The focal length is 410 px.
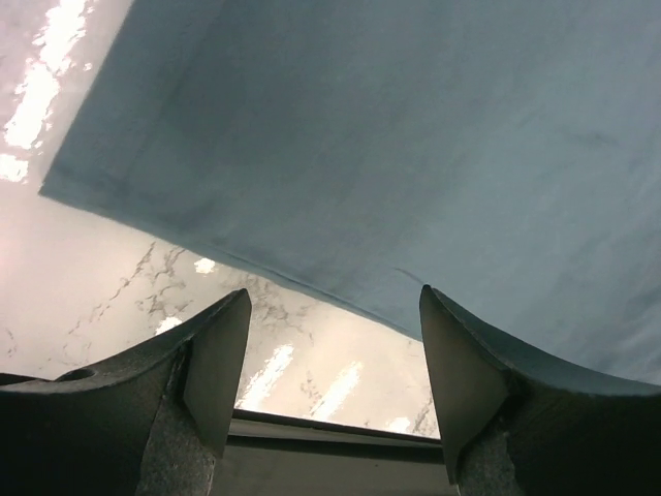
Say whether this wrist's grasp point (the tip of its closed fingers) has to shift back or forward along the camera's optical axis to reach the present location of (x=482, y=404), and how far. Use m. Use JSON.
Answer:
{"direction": "back", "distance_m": 0.064}

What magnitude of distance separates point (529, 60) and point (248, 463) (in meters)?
0.285

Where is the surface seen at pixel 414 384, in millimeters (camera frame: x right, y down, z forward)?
(56, 97, 289)

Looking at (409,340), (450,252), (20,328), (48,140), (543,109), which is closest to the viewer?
(48,140)

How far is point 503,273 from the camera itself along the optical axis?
0.836ft

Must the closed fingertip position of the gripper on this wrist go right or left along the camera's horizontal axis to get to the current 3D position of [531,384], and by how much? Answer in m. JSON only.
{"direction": "right", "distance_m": 0.033}

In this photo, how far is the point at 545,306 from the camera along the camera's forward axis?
29.1 centimetres

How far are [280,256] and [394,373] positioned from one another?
0.132 m

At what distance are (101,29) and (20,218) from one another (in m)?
0.074

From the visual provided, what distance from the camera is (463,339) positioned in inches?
3.87

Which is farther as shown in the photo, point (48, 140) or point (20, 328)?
point (20, 328)

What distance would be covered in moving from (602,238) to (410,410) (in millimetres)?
183

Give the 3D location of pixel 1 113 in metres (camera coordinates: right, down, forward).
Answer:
(-0.107, -0.043, 0.128)

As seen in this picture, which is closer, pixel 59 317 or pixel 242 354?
pixel 242 354

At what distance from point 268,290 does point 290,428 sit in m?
0.119

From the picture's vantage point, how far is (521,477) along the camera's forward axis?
0.071 metres

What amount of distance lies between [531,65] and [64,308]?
0.232 meters

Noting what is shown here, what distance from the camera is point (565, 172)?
0.226 metres

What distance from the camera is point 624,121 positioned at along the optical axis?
0.221 m

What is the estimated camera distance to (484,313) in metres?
0.270

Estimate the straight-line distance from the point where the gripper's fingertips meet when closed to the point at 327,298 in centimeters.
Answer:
6.7

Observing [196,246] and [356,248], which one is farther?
[356,248]

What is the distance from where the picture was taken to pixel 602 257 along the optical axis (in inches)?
11.10

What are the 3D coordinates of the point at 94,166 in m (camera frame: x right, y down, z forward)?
(-0.087, -0.030, 0.144)

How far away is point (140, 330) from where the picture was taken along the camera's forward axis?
18.8 centimetres

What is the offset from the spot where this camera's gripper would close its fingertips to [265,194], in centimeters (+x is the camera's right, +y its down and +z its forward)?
(-2.8, -4.2, 2.4)

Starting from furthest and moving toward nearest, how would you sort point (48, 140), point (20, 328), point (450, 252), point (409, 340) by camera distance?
point (409, 340), point (450, 252), point (20, 328), point (48, 140)
